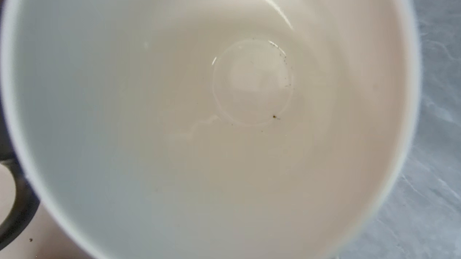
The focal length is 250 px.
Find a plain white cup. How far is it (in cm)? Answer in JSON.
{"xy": [208, 245], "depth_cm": 6.0}
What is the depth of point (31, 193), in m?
0.145
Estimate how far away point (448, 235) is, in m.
0.153
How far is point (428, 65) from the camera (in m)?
0.142
